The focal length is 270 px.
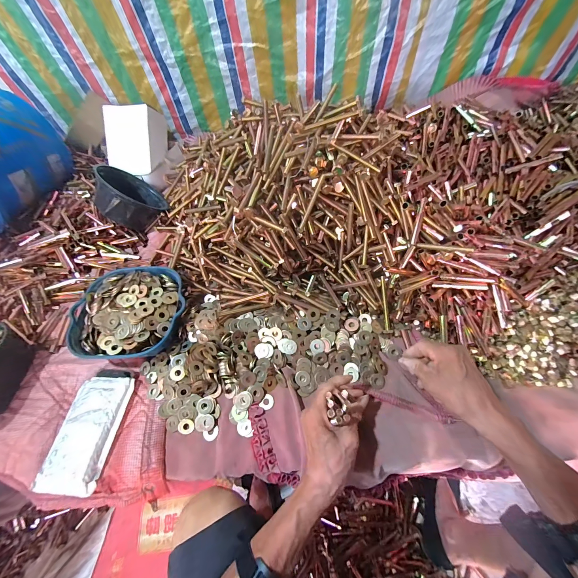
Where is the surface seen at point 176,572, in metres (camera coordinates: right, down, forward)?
(-0.135, 0.340, 0.318)

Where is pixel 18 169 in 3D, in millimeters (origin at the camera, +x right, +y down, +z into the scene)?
(-611, -271, 600)

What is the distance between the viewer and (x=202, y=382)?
0.456m

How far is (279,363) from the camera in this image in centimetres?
45.2

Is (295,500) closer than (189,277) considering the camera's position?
Yes

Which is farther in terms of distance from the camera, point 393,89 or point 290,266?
point 393,89

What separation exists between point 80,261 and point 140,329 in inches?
12.24

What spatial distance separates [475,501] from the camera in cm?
71.8

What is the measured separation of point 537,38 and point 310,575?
1550 mm

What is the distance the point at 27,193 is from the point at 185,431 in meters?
0.675

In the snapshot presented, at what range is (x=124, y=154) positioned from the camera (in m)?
0.718

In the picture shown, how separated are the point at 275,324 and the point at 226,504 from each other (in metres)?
0.265

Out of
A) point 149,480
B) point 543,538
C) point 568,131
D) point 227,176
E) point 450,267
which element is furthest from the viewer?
point 568,131

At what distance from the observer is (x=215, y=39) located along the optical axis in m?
0.735

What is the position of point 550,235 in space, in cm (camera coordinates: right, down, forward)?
(47.7, -9.8, 48.3)

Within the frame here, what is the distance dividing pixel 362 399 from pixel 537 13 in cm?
109.4

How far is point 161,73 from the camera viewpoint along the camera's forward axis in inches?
31.40

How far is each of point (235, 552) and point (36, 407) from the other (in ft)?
1.320

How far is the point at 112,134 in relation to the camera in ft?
2.335

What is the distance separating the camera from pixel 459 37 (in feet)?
2.473

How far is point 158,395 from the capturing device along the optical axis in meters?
0.459

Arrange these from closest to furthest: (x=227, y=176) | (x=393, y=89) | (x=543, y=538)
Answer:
(x=543, y=538) → (x=227, y=176) → (x=393, y=89)

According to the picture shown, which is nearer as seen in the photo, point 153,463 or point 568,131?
point 153,463
